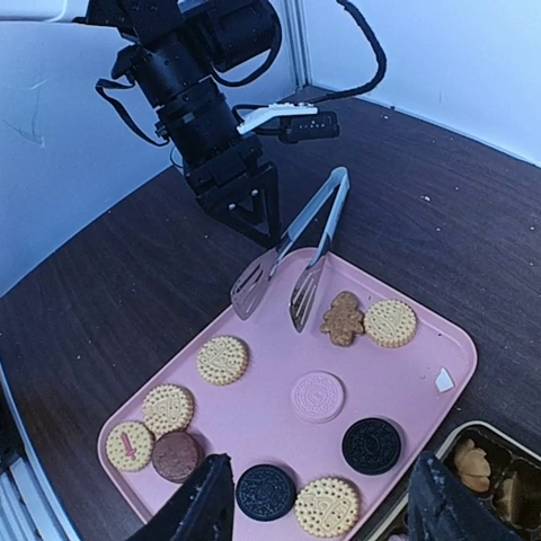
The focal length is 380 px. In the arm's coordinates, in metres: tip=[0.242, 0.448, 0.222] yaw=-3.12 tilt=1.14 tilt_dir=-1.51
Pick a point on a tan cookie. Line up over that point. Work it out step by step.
Tan cookie: at (326, 506)
Where the gripper would land: (347, 519)
Offset right in the picture: about -0.016 m
Offset up in the picture: about 0.011 m
Picture right, in the arm's axes = (cos(yaw), sin(yaw)) = (cos(-3.12), sin(-3.12)) = (-1.000, -0.022)
Picture up, in the arm's axes = (-sin(yaw), cos(yaw)) = (0.022, -1.000)
Move = offset right * picture right + offset up * picture up = -0.016 * (-1.000, -0.022) + 0.011 * (0.022, -1.000) = (0.016, -0.011) m
Goal = tip + move = (0.242, 0.448) + (0.016, -0.011) = (0.258, 0.437) m
Length of the move = sqrt(0.016^2 + (-0.011)^2) = 0.019 m
Already lined up (within 0.02 m)? 0.019 < 0.02, so yes
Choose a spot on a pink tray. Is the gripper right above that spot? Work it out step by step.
Pink tray: at (246, 419)
Where the gripper would land: (347, 519)
Offset right in the picture: about -0.082 m
Offset up in the picture: about 0.087 m
Picture right, in the arm's axes = (cos(yaw), sin(yaw)) = (cos(-3.12), sin(-3.12)) = (-1.000, -0.022)
Picture up, in the arm's axes = (-sin(yaw), cos(yaw)) = (0.022, -1.000)
Move = offset right * picture right + offset up * picture up = -0.082 * (-1.000, -0.022) + 0.087 * (0.022, -1.000) = (0.084, -0.085) m
Goal = tip + move = (0.242, 0.448) + (0.084, -0.085) = (0.326, 0.363) m
Length of the move = sqrt(0.084^2 + (-0.085)^2) = 0.120 m
Lined up (within 0.02 m)? 0.120 >= 0.02, so no
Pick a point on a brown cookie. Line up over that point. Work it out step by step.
Brown cookie: at (342, 320)
Where the gripper would land: (347, 519)
Offset right in the picture: about 0.004 m
Offset up in the picture: about 0.175 m
Picture right, in the arm's axes = (cos(yaw), sin(yaw)) = (cos(-3.12), sin(-3.12)) = (-1.000, -0.022)
Picture up, in the arm's axes = (-sin(yaw), cos(yaw)) = (0.022, -1.000)
Move = offset right * picture right + offset up * picture up = 0.004 * (-1.000, -0.022) + 0.175 * (0.022, -1.000) = (0.000, -0.175) m
Goal = tip + move = (0.242, 0.448) + (0.000, -0.175) = (0.242, 0.273) m
Length of the move = sqrt(0.000^2 + (-0.175)^2) = 0.175 m
Already lined up (within 0.02 m)? 0.175 >= 0.02, so no
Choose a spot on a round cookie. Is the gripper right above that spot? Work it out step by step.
Round cookie: at (129, 445)
Where the gripper would land: (347, 519)
Offset right in the picture: about -0.188 m
Offset up in the picture: about 0.054 m
Picture right, in the arm's axes = (cos(yaw), sin(yaw)) = (cos(-3.12), sin(-3.12)) = (-1.000, -0.022)
Picture up, in the arm's axes = (-sin(yaw), cos(yaw)) = (0.022, -1.000)
Move = offset right * picture right + offset up * picture up = -0.188 * (-1.000, -0.022) + 0.054 * (0.022, -1.000) = (0.189, -0.050) m
Goal = tip + move = (0.242, 0.448) + (0.189, -0.050) = (0.431, 0.398) m
Length of the move = sqrt(0.189^2 + (-0.050)^2) = 0.196 m
Lined up (within 0.02 m)? 0.196 >= 0.02, so no
